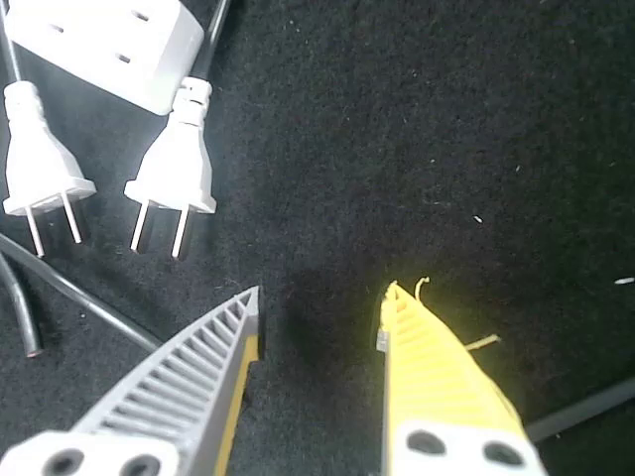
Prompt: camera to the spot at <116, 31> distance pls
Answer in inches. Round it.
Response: roughly 5 in

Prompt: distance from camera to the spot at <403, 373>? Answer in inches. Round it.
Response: roughly 4 in

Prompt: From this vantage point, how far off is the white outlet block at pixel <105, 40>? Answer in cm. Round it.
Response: roughly 12 cm

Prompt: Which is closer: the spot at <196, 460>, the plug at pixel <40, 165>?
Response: the spot at <196, 460>

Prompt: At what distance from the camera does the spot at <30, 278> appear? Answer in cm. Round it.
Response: roughly 15 cm

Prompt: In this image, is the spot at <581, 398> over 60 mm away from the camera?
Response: yes

